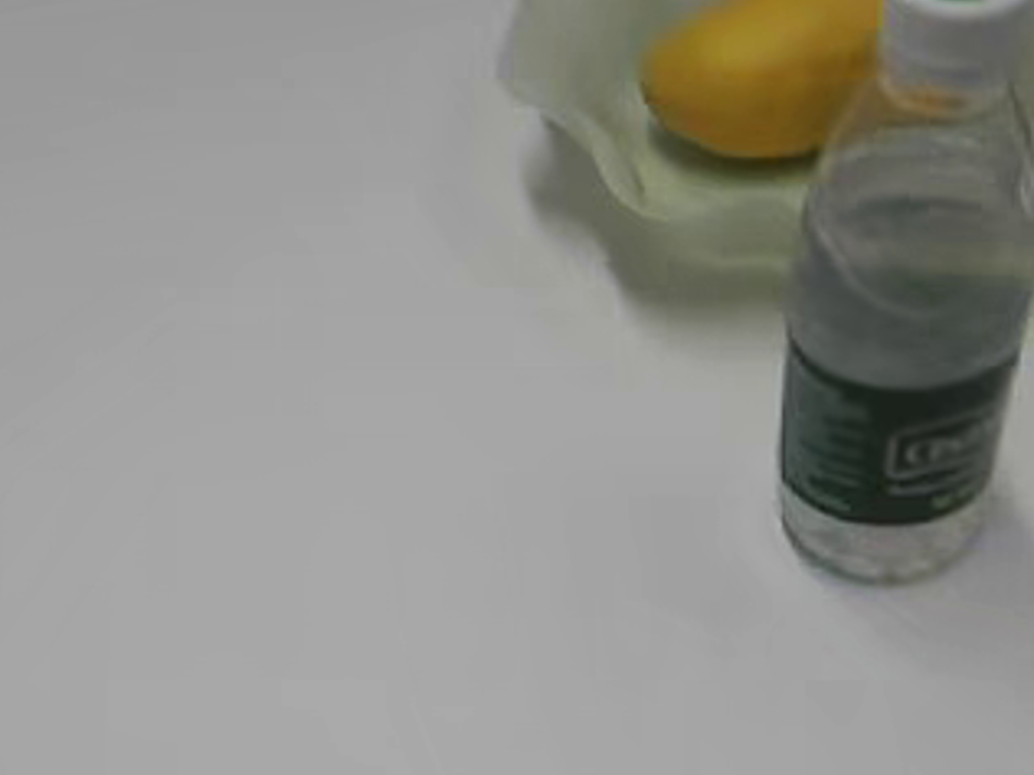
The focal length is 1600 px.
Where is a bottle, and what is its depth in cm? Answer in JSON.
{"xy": [917, 253], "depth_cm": 35.9}
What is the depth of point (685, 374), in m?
0.498
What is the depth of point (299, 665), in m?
0.427
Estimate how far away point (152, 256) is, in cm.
54.2
